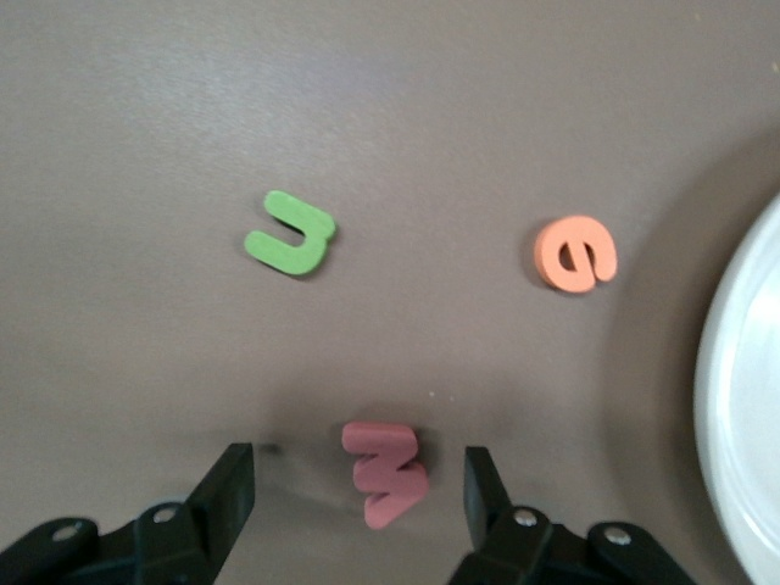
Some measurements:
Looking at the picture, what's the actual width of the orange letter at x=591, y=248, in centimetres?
The orange letter at x=591, y=248: about 2.7 cm.

